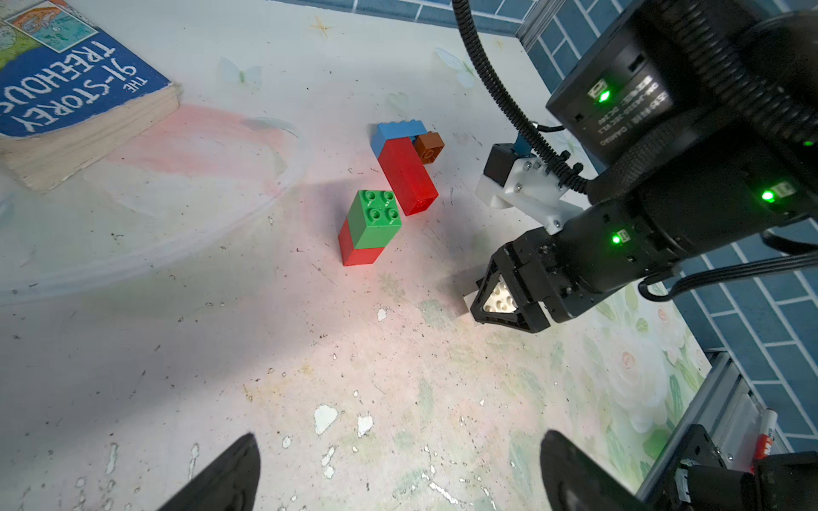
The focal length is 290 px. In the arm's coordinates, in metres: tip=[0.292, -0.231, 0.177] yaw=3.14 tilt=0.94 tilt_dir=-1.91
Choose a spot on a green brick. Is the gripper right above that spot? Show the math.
Green brick: pixel (373, 217)
Spot straight below the gripper: (316, 417)
Gap right in the image ≈ 0.016 m
Gap up in the image ≈ 0.134 m
Image right, in the arm's axes = (cos(yaw), sin(yaw)) = (cos(3.14), sin(3.14)) = (-1.000, 0.002)
Image up, in the arm's axes = (-sin(yaw), cos(yaw)) = (-0.002, -1.000)
Move = gap right × image right + gap up × image up = 0.016 × (-1.000, 0.002) + 0.134 × (-0.002, -1.000) = (-0.016, -0.134) m
Goal = tip + move = (0.292, -0.231) + (-0.016, -0.134) = (0.276, -0.365) m
Length of the move = √((-0.016)² + (-0.134)²) = 0.135 m
Lined up (within 0.02 m)? 0.135 ≥ 0.02, so no
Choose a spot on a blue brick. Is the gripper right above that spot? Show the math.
Blue brick: pixel (410, 128)
Spot straight below the gripper: (316, 417)
Gap right in the image ≈ 0.073 m
Gap up in the image ≈ 0.291 m
Image right, in the arm's axes = (cos(yaw), sin(yaw)) = (cos(3.14), sin(3.14)) = (-1.000, 0.002)
Image up, in the arm's axes = (-sin(yaw), cos(yaw)) = (-0.002, -1.000)
Move = gap right × image right + gap up × image up = 0.073 × (-1.000, 0.002) + 0.291 × (-0.002, -1.000) = (-0.074, -0.291) m
Goal = tip + move = (0.292, -0.231) + (-0.074, -0.291) = (0.218, -0.522) m
Length of the move = √((-0.074)² + (-0.291)²) = 0.300 m
Lined up (within 0.02 m)? 0.300 ≥ 0.02, so no
